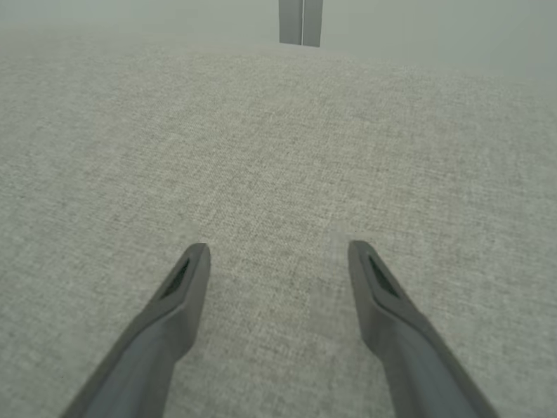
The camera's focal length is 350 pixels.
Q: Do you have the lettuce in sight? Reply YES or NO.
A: NO
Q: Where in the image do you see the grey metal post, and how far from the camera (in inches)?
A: 296,8, 22.2 inches
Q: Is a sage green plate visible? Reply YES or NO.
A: NO
